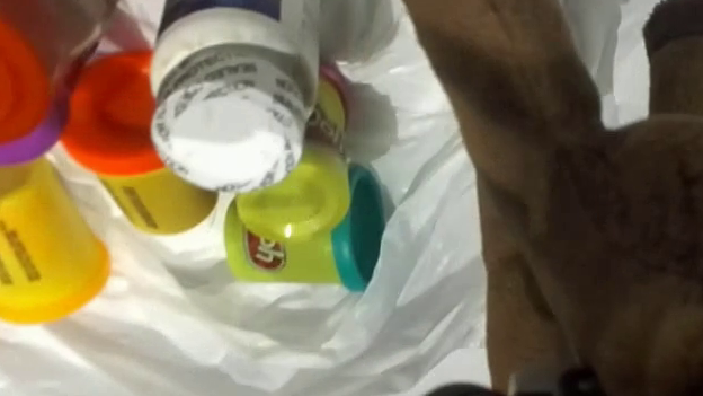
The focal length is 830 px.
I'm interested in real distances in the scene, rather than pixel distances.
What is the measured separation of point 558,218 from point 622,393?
28 mm

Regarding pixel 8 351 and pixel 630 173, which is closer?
pixel 630 173

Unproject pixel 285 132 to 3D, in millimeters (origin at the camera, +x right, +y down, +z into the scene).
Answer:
(-17, -18, 233)

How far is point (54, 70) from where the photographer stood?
19.8 centimetres

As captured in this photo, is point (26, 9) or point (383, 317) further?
point (383, 317)

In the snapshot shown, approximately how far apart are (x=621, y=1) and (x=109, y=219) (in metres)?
0.23

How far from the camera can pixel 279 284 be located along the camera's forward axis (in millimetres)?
381

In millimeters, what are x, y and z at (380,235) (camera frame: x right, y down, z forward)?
(13, 16, 357)

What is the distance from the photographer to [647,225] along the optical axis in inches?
4.52

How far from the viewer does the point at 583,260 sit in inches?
4.68

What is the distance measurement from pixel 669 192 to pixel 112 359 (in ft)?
0.97

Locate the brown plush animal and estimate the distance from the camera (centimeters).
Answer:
(673, 208), 11.3 centimeters

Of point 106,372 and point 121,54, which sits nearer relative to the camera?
point 121,54

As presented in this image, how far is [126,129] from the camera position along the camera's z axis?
11.80 inches

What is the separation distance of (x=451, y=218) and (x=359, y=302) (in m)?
0.06

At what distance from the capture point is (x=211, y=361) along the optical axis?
383 millimetres

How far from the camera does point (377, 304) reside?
1.202 feet

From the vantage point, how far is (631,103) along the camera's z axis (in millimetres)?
317
